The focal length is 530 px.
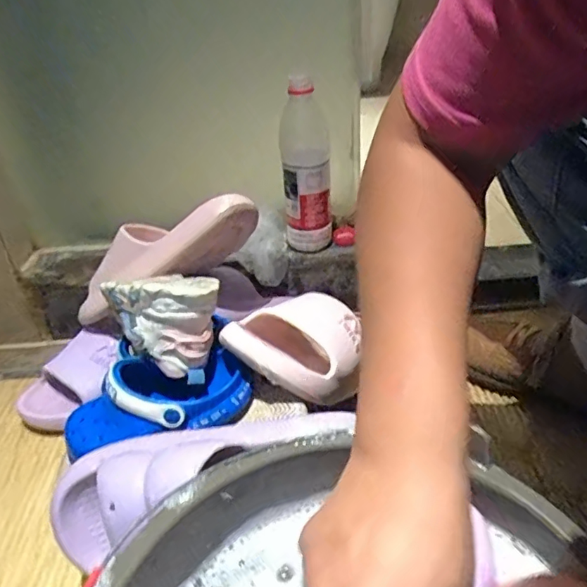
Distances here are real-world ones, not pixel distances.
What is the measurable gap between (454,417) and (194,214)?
0.360 meters

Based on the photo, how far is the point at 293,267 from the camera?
71.9cm

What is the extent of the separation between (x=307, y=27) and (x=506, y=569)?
0.541 meters

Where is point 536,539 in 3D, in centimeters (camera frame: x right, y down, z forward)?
(14.2, 14.3, 30.6)

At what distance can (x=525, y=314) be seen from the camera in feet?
1.969

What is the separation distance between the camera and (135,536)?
302 millimetres

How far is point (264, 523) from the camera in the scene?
1.160 ft

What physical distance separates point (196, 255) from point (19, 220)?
0.343m

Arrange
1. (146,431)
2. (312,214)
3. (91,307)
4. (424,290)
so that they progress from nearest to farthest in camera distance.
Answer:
(424,290)
(146,431)
(91,307)
(312,214)

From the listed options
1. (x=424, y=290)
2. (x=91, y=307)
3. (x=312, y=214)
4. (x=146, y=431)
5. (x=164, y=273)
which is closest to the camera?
(x=424, y=290)

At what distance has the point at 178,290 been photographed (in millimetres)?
432

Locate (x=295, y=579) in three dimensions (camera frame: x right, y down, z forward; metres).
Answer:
(0.002, 0.177, 0.324)

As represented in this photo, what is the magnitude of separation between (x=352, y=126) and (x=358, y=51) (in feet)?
0.293

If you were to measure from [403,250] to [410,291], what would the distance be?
0.093ft

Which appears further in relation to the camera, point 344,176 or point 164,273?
point 344,176

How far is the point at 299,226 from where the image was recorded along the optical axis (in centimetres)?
70.0

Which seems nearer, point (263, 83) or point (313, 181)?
point (263, 83)

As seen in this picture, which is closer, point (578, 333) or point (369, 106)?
point (578, 333)

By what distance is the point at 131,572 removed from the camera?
0.932ft

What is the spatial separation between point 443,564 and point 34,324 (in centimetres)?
69.9

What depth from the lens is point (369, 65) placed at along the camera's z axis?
2.168 ft

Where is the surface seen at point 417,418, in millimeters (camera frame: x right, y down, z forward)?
(63, 63, 265)

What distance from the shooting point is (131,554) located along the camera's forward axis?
29.0 cm
